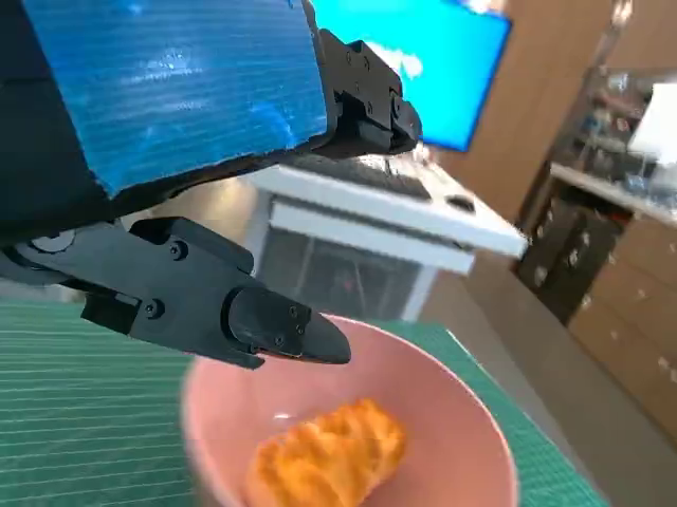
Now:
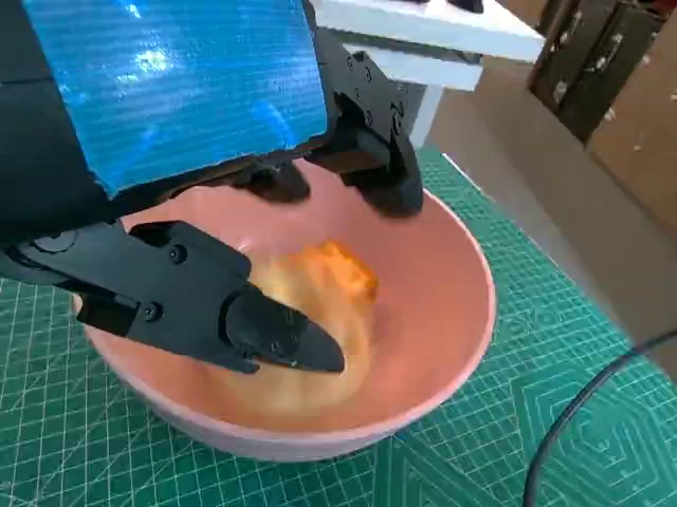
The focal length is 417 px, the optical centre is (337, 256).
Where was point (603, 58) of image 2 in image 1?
[574, 253]
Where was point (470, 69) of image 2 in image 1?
[463, 255]
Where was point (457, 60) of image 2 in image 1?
[452, 249]
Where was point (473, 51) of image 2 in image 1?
[466, 241]
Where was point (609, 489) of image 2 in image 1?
out of view
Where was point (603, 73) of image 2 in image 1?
[576, 265]
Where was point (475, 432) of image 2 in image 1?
out of view
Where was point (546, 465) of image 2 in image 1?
out of view
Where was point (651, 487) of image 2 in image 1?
out of view
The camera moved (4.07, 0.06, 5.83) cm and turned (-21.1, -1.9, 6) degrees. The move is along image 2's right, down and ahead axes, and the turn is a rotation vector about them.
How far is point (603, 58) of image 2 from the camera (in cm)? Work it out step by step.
Same point in image 1: (574, 253)
Lens distortion: small
Without the rotation = (574, 253) rotated by (21.1, 1.9, -6) degrees = (604, 60)
Shift in y = 60 − 58 = 2 px, too small to triangulate
Depth by eye ≈ 229.4 cm
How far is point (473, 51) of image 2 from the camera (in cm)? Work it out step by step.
Same point in image 1: (466, 241)
Lens distortion: small
Without the rotation = (466, 241) rotated by (21.1, 1.9, -6) degrees = (483, 60)
Shift in x = 483 − 473 = 10 px
Pixels from centre = 483 − 337 = 146 px
Depth = (focal length × move right − pixels from centre × move ahead) / shift = (417 × 4.07 − 146 × 5.83) / 10 = (1697.19 − 851.18) / 10 = 846.01 / 10 = 84.6 cm
